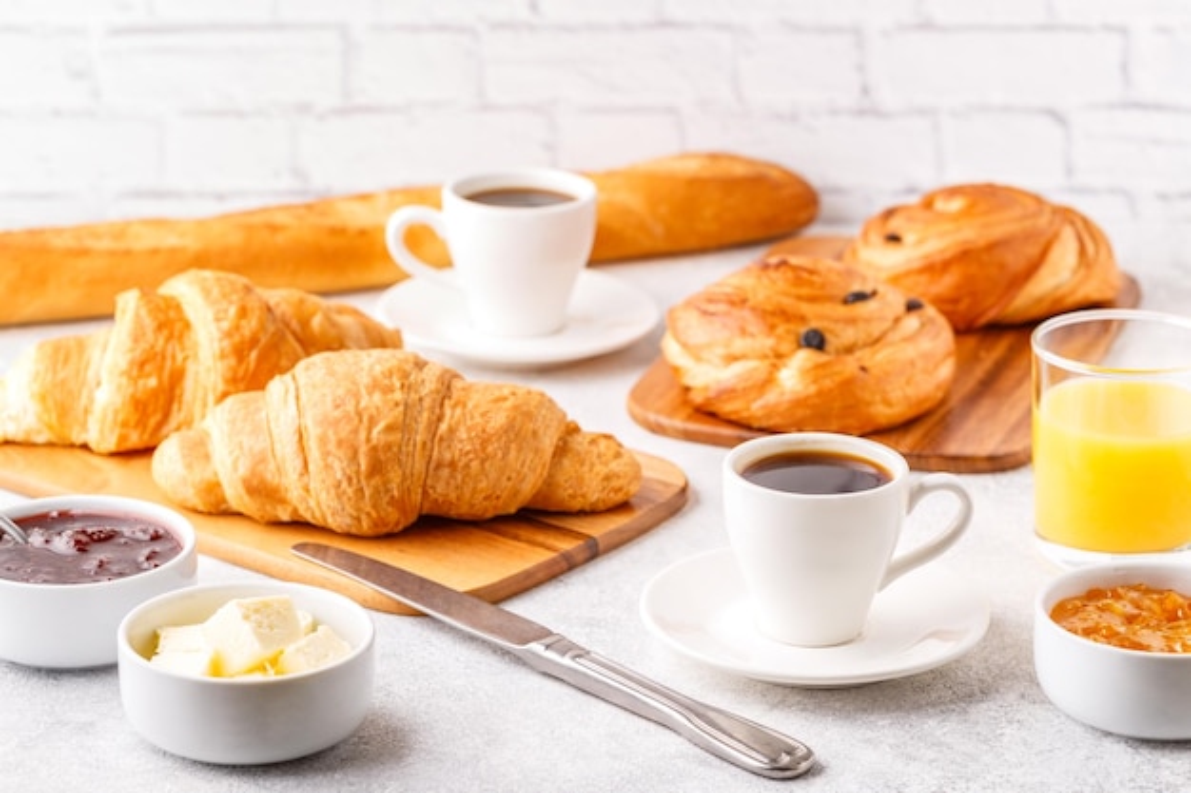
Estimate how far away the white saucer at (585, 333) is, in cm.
131.6
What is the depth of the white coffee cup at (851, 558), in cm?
101.7
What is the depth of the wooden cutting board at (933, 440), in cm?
122.2
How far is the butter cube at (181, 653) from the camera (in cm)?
97.5
